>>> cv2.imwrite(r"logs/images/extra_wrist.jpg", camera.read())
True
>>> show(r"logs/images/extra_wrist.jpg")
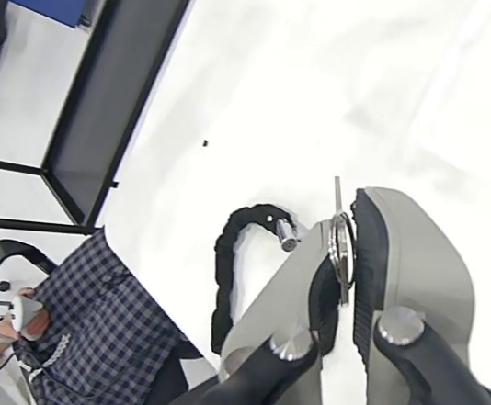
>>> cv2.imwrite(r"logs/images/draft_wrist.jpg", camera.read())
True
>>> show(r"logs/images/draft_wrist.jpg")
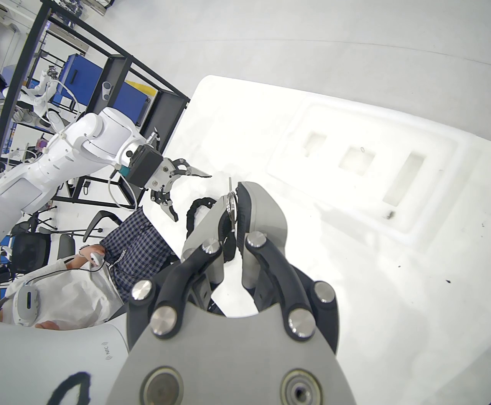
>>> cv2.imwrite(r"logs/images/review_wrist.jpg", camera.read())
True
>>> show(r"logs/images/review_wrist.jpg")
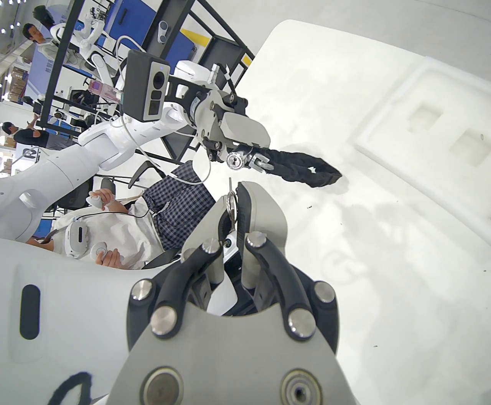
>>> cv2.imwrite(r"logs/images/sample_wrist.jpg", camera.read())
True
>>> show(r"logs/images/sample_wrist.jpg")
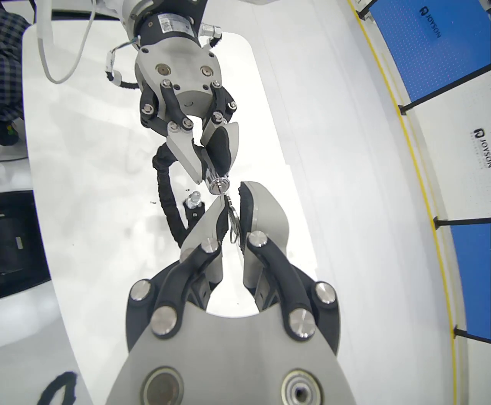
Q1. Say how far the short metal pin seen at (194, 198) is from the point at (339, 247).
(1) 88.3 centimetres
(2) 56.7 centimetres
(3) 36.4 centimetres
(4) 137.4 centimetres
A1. 4

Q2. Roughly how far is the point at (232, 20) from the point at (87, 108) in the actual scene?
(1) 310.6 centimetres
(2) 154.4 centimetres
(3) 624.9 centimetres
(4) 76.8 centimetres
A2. 2

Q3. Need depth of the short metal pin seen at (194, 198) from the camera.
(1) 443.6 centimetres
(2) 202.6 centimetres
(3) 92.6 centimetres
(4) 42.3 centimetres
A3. 4

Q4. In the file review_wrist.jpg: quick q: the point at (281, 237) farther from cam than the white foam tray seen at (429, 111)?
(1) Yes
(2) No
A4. 2

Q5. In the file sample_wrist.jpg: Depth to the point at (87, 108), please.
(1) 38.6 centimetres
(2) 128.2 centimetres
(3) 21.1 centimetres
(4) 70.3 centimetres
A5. 1

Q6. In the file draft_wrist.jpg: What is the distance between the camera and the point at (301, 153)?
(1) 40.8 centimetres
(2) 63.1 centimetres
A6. 1

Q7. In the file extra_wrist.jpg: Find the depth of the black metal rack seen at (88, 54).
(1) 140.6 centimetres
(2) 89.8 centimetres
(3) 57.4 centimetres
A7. 1

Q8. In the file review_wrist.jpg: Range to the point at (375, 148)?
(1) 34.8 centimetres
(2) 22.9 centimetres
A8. 1

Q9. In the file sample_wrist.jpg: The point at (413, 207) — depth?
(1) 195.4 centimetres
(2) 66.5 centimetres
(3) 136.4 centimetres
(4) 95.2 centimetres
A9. 1

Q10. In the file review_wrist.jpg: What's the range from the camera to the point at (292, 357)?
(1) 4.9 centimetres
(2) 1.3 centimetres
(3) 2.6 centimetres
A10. 1

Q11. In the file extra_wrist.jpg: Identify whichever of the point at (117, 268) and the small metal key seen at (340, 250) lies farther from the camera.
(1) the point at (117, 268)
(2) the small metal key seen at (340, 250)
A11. 1

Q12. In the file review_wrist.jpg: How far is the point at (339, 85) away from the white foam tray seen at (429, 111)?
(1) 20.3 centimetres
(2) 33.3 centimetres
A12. 1

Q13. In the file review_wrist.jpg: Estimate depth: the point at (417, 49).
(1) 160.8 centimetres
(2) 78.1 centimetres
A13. 2

